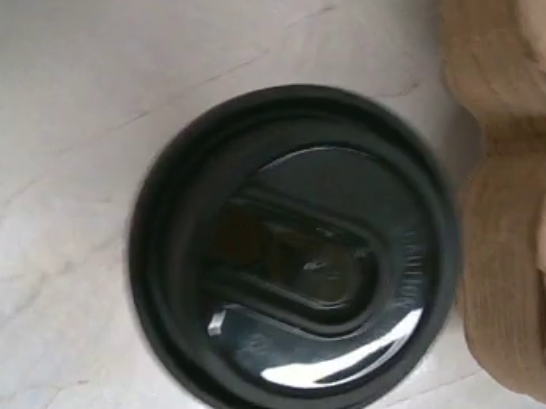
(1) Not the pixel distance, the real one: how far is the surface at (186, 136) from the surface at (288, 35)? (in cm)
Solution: 13.9 centimetres
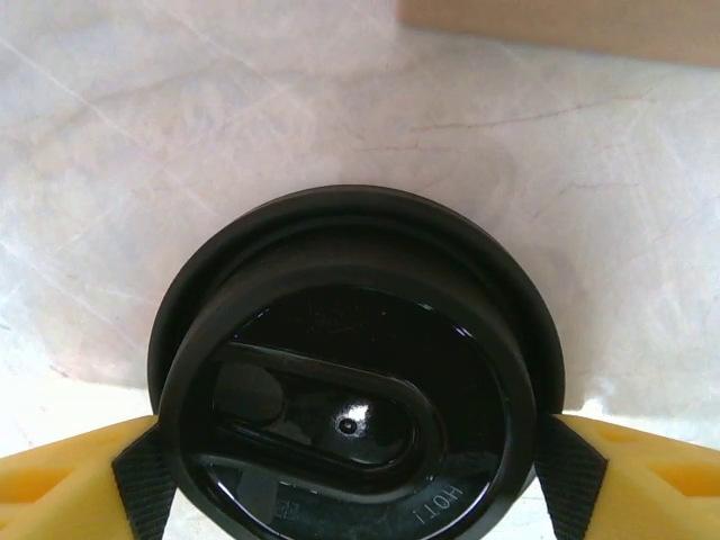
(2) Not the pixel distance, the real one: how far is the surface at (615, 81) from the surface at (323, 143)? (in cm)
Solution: 5.5 centimetres
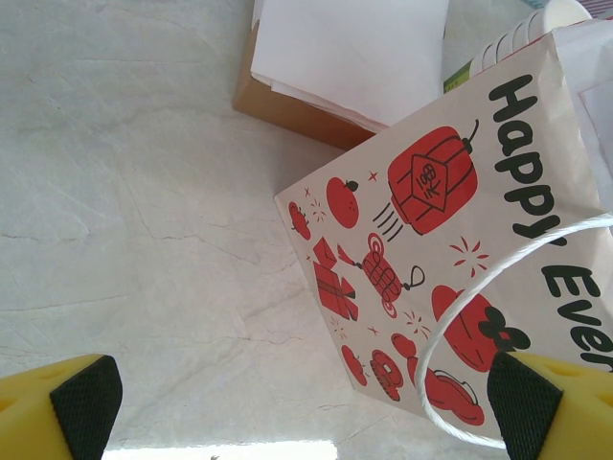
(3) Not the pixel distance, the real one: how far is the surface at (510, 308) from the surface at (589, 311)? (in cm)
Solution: 3.3 centimetres
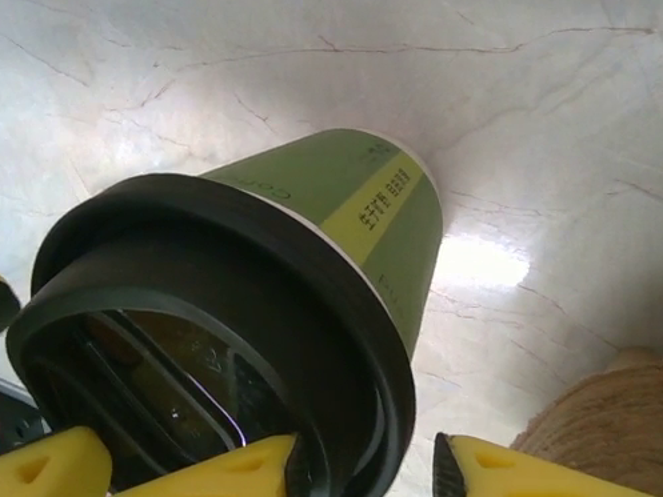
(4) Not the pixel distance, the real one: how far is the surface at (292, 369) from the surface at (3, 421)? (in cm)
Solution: 38.1 centimetres
